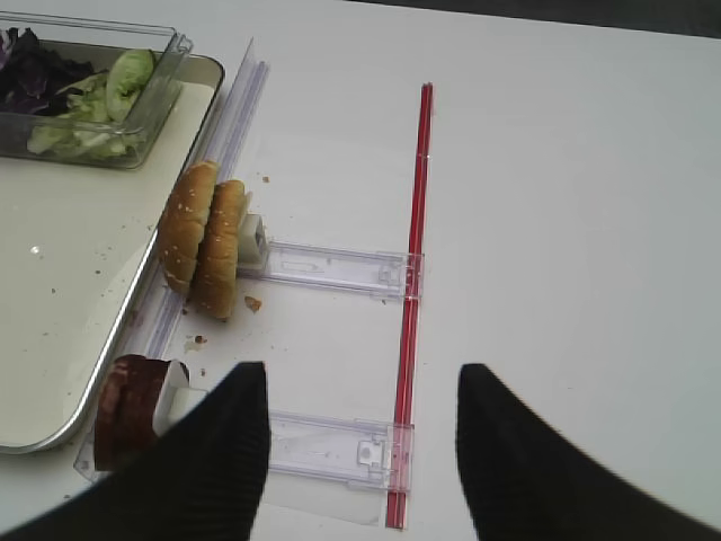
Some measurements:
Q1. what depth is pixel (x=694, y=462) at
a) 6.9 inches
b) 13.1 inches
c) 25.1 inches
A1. b

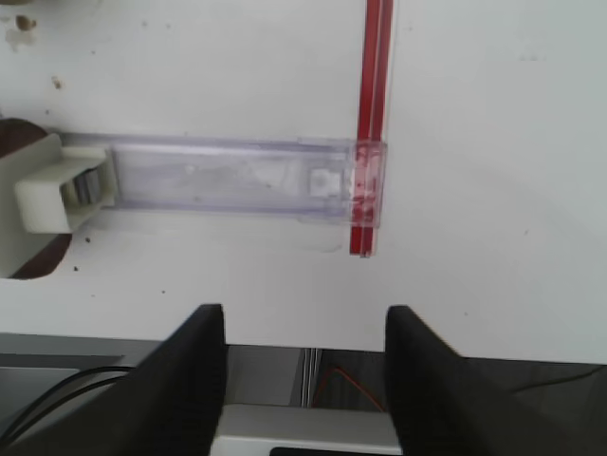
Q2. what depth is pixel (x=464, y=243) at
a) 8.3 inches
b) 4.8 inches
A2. a

